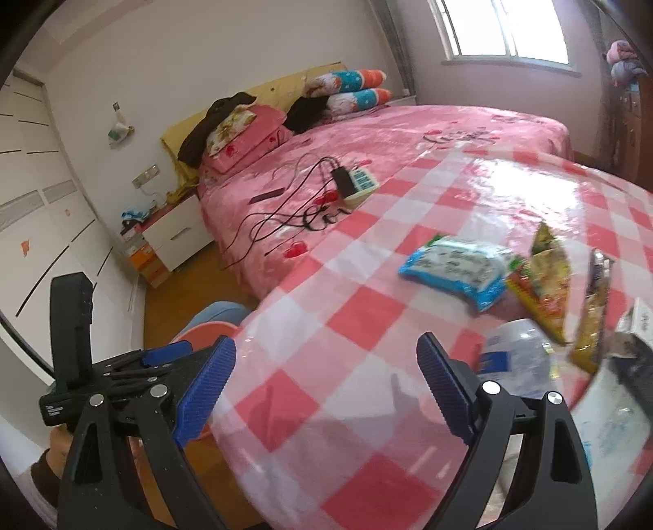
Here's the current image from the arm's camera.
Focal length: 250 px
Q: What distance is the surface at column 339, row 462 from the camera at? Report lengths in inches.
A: roughly 5.2 inches
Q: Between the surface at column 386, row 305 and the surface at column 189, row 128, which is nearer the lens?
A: the surface at column 386, row 305
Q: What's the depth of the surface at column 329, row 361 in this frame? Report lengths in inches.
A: roughly 7.8 inches
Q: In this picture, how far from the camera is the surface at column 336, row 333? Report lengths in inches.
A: roughly 8.6 inches
